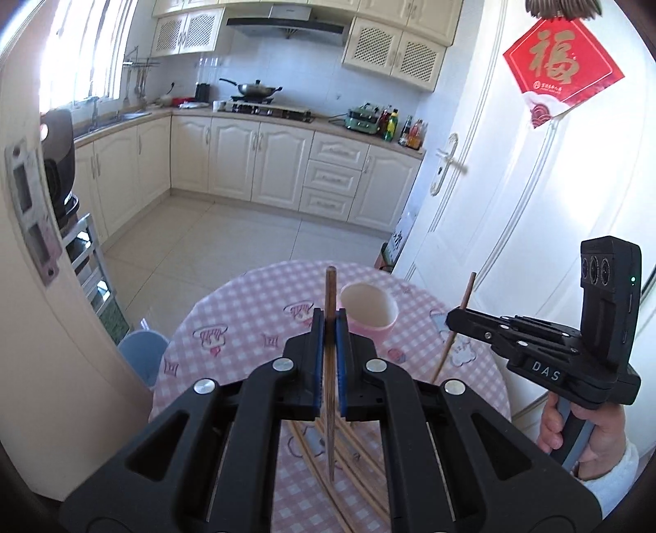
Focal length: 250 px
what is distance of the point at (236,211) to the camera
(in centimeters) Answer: about 192.8 cm
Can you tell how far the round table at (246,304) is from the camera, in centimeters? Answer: about 39.1 cm
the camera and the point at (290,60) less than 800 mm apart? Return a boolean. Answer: false
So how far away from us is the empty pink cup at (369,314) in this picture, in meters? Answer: about 0.333 m
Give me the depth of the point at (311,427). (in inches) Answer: about 10.0 in
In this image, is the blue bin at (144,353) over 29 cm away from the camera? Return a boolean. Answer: true
